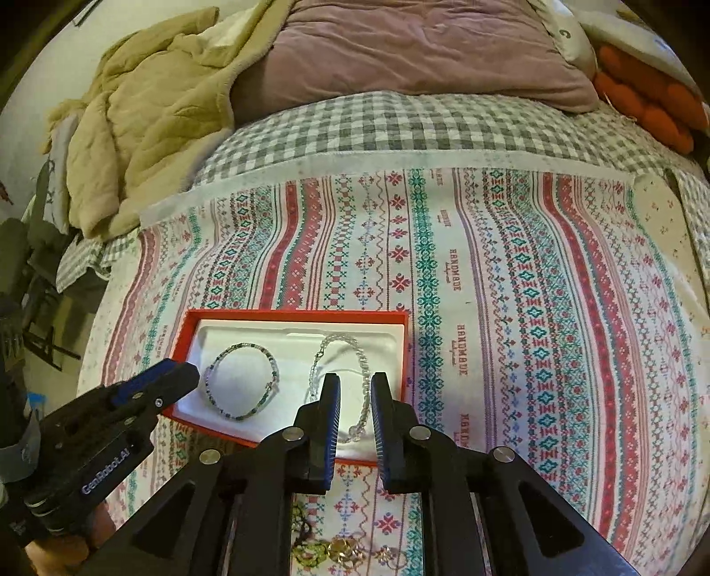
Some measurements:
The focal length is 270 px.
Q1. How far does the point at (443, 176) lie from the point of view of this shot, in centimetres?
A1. Roughly 26.1 centimetres from the viewpoint.

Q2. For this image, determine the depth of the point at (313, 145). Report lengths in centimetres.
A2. 30.6 centimetres, roughly.

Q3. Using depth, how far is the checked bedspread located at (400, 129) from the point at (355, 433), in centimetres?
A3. About 34.3 centimetres apart.

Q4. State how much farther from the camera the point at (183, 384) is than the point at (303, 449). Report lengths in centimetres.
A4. Around 7.5 centimetres, I think.

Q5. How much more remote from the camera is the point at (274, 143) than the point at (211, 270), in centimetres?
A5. Estimated 4.5 centimetres.

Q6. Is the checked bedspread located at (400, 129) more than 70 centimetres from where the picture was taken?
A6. Nope

